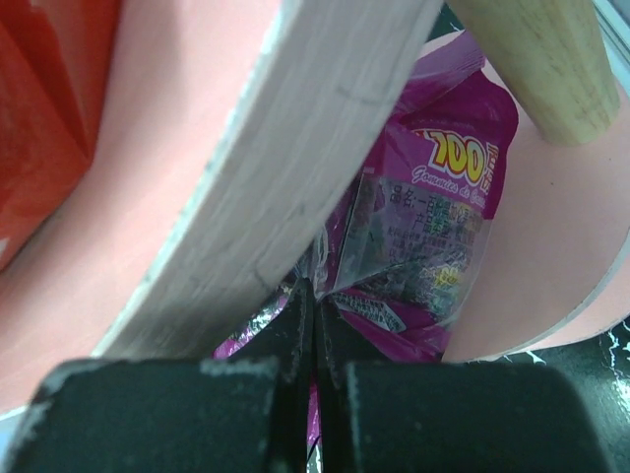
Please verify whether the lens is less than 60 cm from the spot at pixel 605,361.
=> yes
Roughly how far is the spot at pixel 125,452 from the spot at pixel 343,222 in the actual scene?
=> Close to 11.2 cm.
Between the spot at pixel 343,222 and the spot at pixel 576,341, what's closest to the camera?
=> The spot at pixel 343,222, by the look of it.
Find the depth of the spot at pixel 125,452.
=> Close to 2.9 cm.
